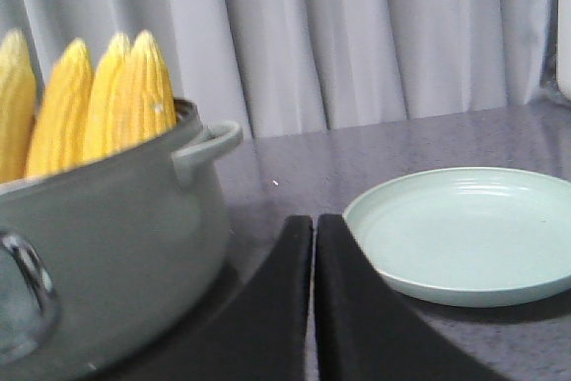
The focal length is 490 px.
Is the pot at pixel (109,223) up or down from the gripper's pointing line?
down

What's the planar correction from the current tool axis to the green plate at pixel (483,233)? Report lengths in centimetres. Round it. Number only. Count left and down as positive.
-14, 15

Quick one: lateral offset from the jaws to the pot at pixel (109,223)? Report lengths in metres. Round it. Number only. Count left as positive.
0.12

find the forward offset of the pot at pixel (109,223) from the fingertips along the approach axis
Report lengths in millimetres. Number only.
152

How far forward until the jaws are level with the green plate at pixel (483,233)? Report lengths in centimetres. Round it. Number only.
23

